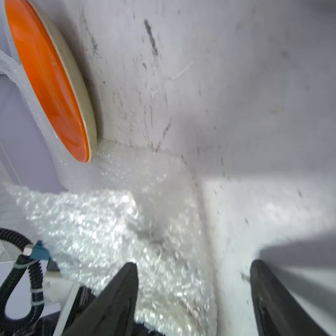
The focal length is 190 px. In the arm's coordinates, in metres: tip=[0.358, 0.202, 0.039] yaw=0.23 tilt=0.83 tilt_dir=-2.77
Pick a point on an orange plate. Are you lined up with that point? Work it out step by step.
Orange plate: pixel (48, 84)
Spot straight below the gripper: (227, 239)
Error right in the image ~ -0.254 m
Error up in the image ~ 0.048 m
Image right, in the arm's axes = (cos(yaw), sin(yaw)) = (cos(0.23), sin(0.23)) = (0.974, 0.228)
Image up, in the arm's axes = (-sin(yaw), cos(yaw)) = (-0.228, 0.974)
Move = error right * image right + error up * image up = -0.254 * (0.974, 0.228) + 0.048 * (-0.228, 0.974) = (-0.258, -0.011) m
Goal = tip + move = (0.358, 0.202) + (-0.258, -0.011) = (0.100, 0.191) m
Distance to move = sqrt((-0.258)**2 + (-0.011)**2) = 0.258 m
Lined up (within 0.02 m)? 0.258 >= 0.02, so no
